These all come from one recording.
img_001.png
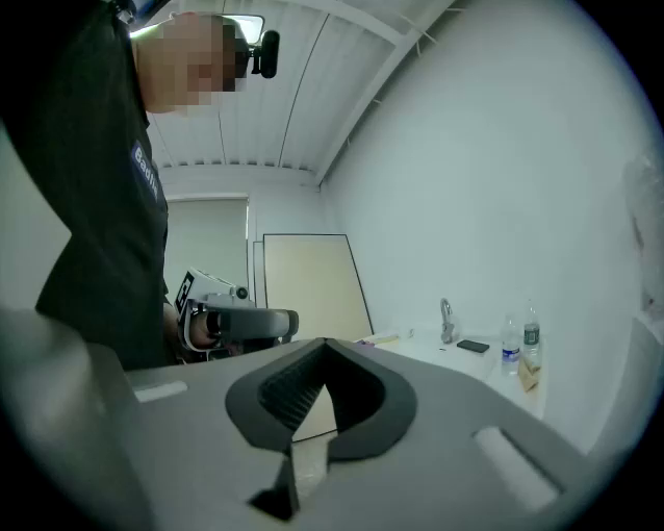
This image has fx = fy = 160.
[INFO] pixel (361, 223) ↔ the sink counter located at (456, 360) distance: 1.3 metres
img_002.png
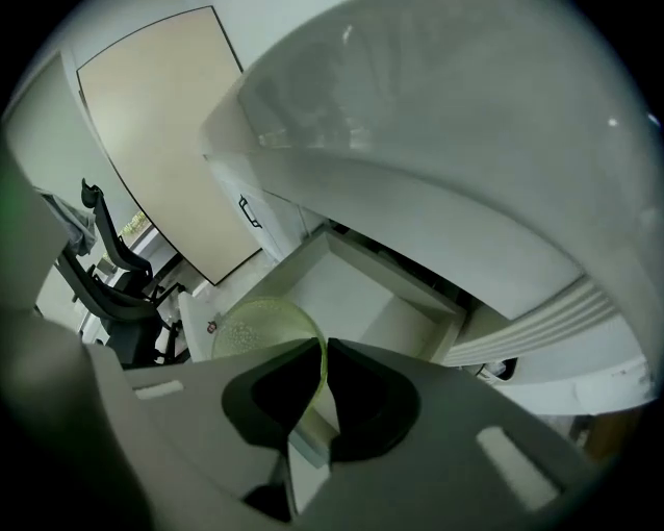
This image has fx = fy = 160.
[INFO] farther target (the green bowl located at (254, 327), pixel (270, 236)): Pixel (270, 236)
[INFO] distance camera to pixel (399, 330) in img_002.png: 0.2 metres
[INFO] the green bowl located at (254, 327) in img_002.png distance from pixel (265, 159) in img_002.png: 0.2 metres
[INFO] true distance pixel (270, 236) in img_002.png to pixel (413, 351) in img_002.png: 0.5 metres
